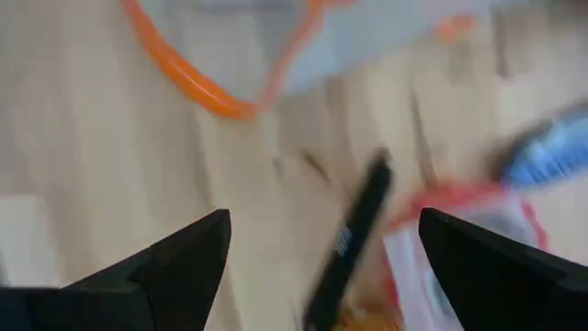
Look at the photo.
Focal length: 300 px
how far is the black pen at <354, 240> from the spot at <181, 145> in real life
Report lengths in m.
0.139
How much is the distance from the spot at <354, 197> to the spot at <314, 85> (m)?
0.085
Along the viewing direction, how far away is the black pen at <354, 240> (m)?
0.219
For the log: distance between the spot at <30, 120> and the spot at <116, 219> (m)?
0.080
